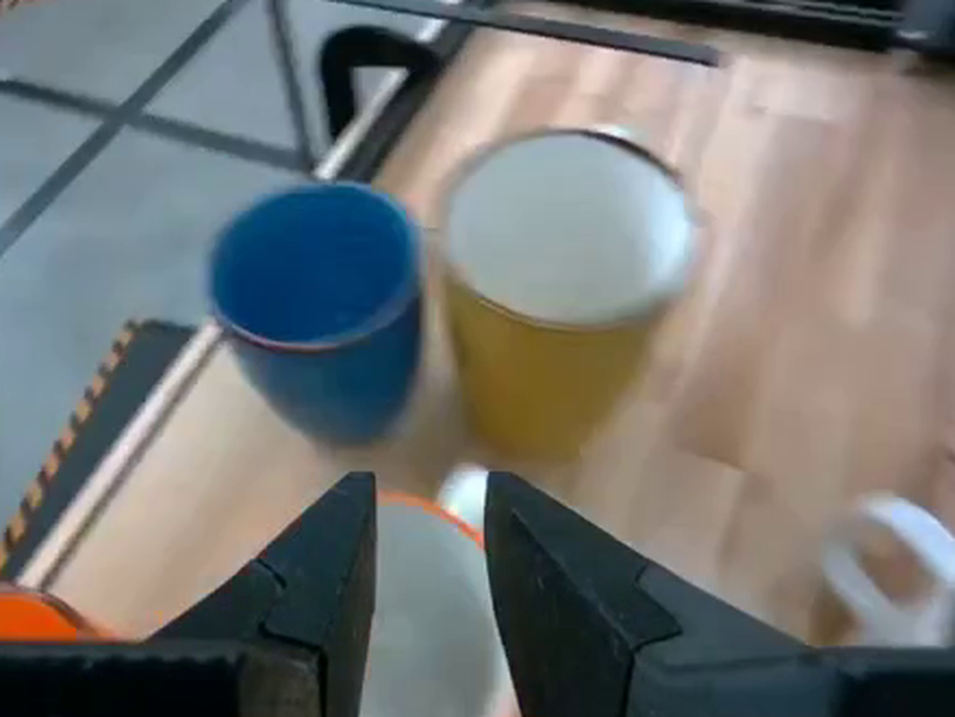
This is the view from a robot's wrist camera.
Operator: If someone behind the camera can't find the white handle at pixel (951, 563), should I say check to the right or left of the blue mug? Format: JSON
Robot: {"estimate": "right"}
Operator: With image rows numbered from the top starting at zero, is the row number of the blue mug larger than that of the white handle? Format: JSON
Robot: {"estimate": "no"}
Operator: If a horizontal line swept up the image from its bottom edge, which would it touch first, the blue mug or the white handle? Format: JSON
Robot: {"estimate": "the white handle"}
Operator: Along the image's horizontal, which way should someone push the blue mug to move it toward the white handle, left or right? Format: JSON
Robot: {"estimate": "right"}
